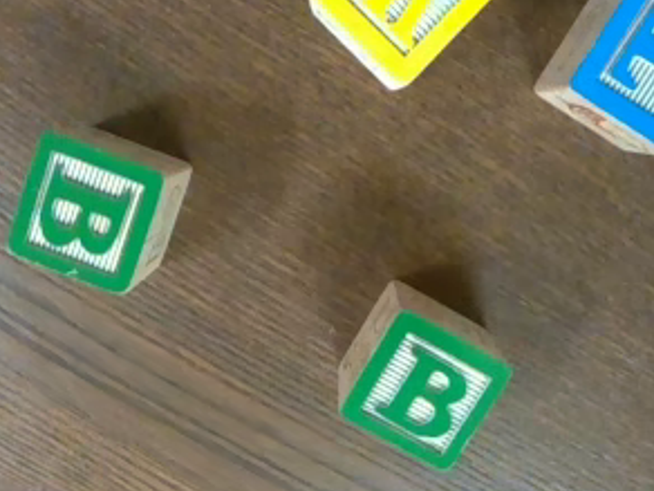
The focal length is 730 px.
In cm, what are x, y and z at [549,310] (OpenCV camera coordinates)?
(6.0, 1.7, 19.5)

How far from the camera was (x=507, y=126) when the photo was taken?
0.187m

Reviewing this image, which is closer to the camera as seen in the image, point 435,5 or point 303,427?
point 435,5

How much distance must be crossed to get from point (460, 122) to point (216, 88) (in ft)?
0.209

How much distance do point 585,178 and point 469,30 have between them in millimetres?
49

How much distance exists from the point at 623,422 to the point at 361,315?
7.8 cm

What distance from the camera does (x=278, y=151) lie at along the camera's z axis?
0.625 feet

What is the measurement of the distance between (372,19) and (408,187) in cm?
5.0

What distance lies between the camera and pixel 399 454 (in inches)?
8.03

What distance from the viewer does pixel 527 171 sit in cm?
18.9

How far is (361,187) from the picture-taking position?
0.191 m

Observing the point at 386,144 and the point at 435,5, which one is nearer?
the point at 435,5

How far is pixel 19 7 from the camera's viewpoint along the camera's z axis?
18.6cm

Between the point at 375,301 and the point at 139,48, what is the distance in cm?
9.1

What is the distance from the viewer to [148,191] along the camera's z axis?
16.3cm

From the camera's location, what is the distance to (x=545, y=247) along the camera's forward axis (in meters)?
0.193

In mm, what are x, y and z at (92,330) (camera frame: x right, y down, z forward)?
(-65, 24, 201)

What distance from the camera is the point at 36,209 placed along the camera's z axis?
0.164m

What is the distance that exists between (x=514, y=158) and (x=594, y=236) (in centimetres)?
3.0

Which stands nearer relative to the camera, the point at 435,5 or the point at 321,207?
the point at 435,5

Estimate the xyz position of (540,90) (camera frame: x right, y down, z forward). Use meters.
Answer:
(0.053, -0.038, 0.179)
